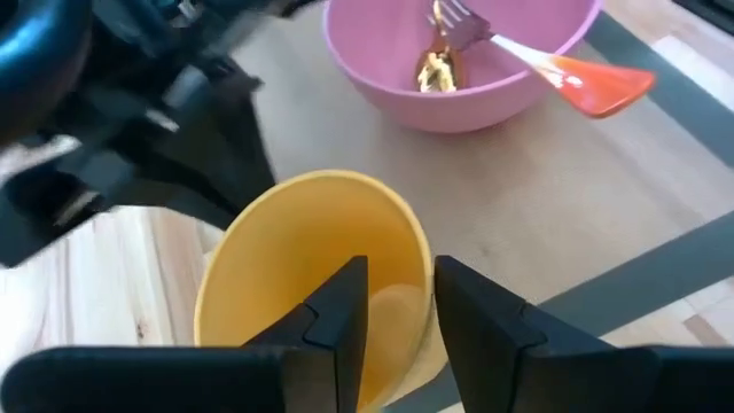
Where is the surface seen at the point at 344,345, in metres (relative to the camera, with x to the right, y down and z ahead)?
(-0.004, 0.024, 0.066)

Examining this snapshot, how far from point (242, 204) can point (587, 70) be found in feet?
0.503

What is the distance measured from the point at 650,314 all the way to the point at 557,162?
3.68 inches

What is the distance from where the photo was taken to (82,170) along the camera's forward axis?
0.493 feet

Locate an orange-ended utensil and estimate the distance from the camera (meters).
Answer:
(596, 85), 0.127 meters

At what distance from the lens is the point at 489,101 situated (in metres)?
0.183

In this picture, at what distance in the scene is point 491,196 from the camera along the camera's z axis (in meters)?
0.224

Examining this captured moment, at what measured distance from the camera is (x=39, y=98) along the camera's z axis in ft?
0.349

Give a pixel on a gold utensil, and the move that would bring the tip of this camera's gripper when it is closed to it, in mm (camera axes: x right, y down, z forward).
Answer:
(436, 70), offset (34, -111, 136)

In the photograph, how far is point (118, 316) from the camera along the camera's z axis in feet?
0.869

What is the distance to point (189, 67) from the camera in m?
0.145

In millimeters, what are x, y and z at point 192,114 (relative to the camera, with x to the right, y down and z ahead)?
(-73, -39, 151)

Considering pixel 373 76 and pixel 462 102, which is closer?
pixel 462 102

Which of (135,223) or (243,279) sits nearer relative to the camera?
(243,279)

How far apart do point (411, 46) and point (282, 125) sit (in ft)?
0.380

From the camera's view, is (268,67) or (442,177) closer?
(442,177)

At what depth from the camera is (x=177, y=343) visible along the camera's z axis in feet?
0.797

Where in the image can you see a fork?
(452, 14)

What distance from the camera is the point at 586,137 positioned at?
0.223m

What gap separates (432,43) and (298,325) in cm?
25.4
